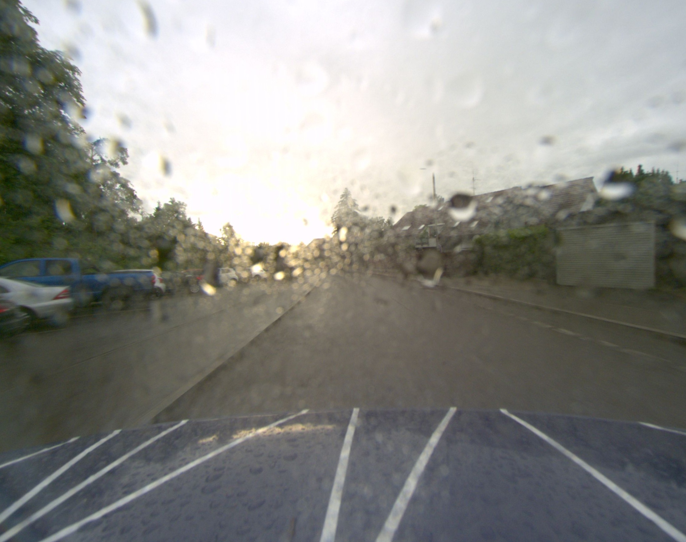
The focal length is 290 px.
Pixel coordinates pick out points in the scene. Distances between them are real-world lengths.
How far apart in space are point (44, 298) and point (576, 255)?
16686 millimetres

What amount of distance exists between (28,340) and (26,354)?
175 centimetres

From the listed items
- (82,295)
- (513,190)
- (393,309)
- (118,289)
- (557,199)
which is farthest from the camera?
(513,190)

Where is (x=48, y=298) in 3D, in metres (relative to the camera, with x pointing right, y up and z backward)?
(-7.64, -0.70, -7.90)

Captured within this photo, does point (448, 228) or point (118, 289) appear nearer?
point (118, 289)

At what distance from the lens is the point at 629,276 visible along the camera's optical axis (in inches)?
359

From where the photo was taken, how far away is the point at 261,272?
102 feet

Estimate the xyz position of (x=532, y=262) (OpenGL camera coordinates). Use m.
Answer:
(10.18, 0.45, -14.83)

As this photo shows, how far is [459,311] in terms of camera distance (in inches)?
344

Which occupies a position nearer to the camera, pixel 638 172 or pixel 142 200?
pixel 638 172

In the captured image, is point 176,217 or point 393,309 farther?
point 176,217

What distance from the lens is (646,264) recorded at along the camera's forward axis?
8739mm

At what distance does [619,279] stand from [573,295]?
1.74m

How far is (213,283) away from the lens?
20480mm

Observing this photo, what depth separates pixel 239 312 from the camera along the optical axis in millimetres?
10238

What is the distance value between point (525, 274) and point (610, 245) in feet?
20.8

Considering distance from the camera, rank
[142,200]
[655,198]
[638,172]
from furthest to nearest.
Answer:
[142,200]
[638,172]
[655,198]

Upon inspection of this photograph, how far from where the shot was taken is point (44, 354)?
19.8 feet

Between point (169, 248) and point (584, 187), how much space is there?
4178cm

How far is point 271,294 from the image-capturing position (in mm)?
15973

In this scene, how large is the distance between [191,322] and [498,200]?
1189 inches

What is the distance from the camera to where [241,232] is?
33888 mm

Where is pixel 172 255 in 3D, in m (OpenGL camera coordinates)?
(-19.67, 1.79, -34.26)
